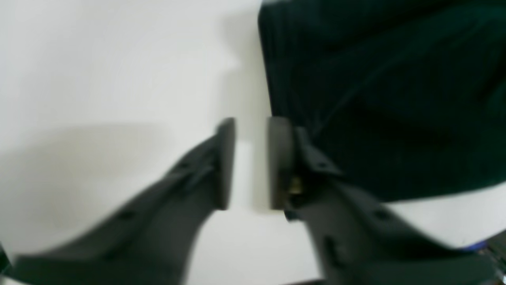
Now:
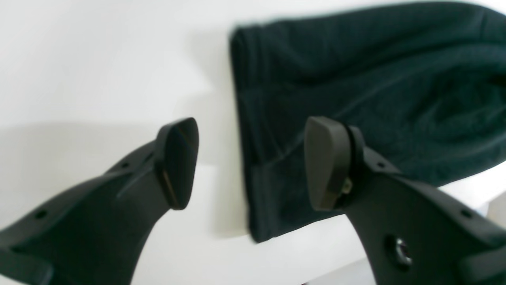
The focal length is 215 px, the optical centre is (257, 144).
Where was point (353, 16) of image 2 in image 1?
out of view
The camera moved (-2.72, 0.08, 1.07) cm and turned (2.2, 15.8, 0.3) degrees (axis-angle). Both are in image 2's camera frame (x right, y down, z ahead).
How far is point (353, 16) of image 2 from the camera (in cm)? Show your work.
In image 1: out of view, so can't triangulate
Depth by eye ≈ 17.9 cm
